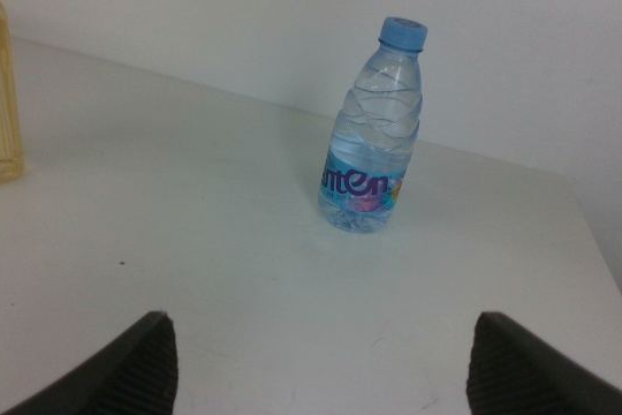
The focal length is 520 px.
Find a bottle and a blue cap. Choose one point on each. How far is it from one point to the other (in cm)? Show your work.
Bottle: at (377, 121), depth ≈ 37.6 cm
Blue cap: at (403, 36), depth ≈ 35.3 cm
Gap in the image plane ≈ 5.5 cm
Depth gap = 37.6 - 35.3 = 2.3 cm
Total distance = √(gap in the image plane² + depth gap²) = √(5.5² + 2.3²) = 6.0 cm
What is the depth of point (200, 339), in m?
0.307
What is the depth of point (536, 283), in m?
0.419
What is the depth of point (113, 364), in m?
0.088
